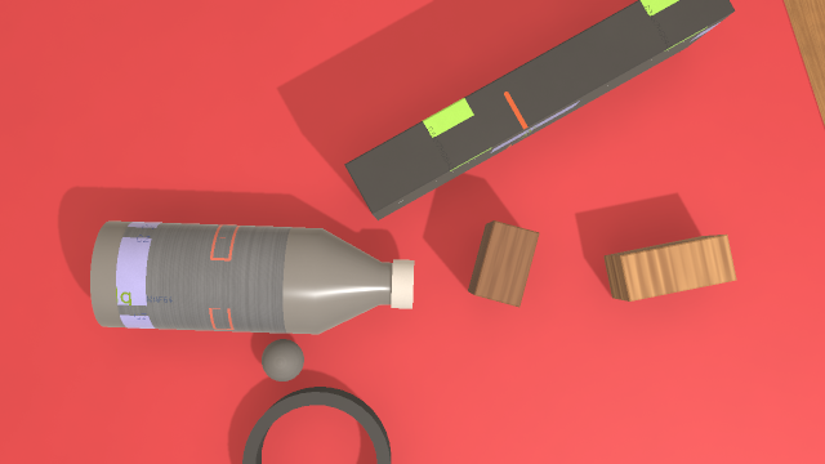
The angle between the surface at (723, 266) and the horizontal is 0 degrees.
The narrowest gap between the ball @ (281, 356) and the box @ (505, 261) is 11.3 centimeters.
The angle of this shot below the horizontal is 88 degrees.
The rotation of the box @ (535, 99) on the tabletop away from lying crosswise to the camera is 29 degrees.
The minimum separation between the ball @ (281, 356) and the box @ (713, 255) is 20.2 centimeters.
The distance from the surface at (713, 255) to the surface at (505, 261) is 12.7 centimeters.
